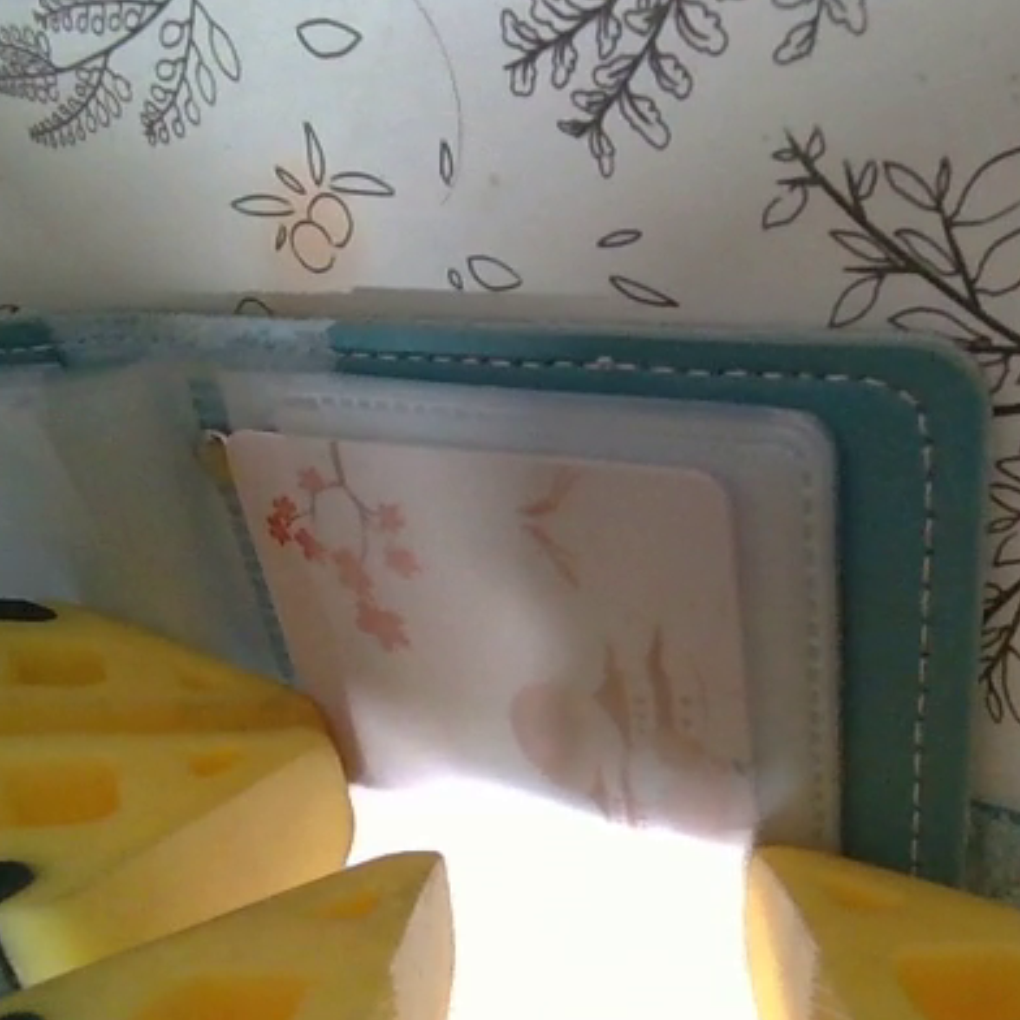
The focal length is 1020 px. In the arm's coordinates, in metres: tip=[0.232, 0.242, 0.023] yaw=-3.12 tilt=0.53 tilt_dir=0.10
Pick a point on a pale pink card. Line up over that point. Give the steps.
Pale pink card: pixel (534, 612)
Where the gripper would land: (639, 846)
Error right in the image ≈ -0.010 m
Error up in the image ≈ 0.024 m
Image right, in the arm's axes = (cos(yaw), sin(yaw)) = (cos(-3.12), sin(-3.12)) = (-1.000, -0.022)
Image up, in the arm's axes = (-sin(yaw), cos(yaw)) = (0.022, -1.000)
Move = error right * image right + error up * image up = -0.010 * (-1.000, -0.022) + 0.024 * (0.022, -1.000) = (0.011, -0.024) m
Target = tip + move = (0.232, 0.242) + (0.011, -0.024) = (0.243, 0.218) m
Distance to move = sqrt(0.011^2 + (-0.024)^2) = 0.026 m
Lined up before moving (within 0.02 m)? 0.026 >= 0.02, so no
